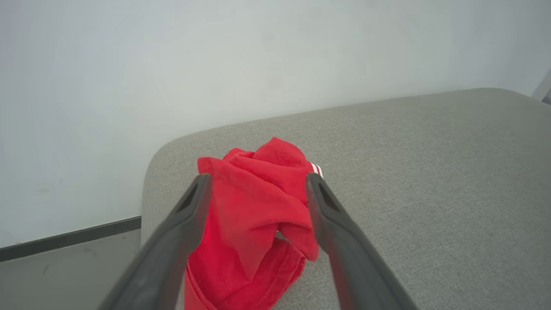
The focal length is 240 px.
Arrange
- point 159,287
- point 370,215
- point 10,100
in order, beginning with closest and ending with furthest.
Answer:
point 159,287
point 370,215
point 10,100

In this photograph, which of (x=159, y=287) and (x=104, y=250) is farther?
(x=104, y=250)

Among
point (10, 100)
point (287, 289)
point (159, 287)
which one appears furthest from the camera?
point (10, 100)

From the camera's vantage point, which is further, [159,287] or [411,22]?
[411,22]

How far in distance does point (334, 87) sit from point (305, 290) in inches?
18.73

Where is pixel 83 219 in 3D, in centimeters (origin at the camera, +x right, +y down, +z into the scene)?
(-53.0, 17.6, 60.8)

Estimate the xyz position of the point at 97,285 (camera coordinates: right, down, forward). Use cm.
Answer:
(-43.2, 31.6, 51.8)

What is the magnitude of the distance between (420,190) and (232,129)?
1.030 ft

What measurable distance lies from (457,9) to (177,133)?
0.684 meters

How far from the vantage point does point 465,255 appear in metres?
0.269

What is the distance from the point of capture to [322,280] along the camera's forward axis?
0.695 feet

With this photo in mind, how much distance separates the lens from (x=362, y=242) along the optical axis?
0.071 m

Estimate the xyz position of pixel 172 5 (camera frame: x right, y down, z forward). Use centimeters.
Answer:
(-16.9, -24.4, 38.9)

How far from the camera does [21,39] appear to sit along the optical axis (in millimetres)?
353

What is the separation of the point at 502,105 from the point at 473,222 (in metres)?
0.425

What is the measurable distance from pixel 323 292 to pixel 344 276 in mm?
168

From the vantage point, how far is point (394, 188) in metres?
0.342

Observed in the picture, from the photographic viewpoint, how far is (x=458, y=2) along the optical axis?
52.6 cm

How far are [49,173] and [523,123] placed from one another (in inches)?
41.52

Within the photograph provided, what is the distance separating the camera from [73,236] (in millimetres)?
606

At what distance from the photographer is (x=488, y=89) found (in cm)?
62.4

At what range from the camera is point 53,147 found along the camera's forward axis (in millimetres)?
470

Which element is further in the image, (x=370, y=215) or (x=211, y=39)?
(x=211, y=39)
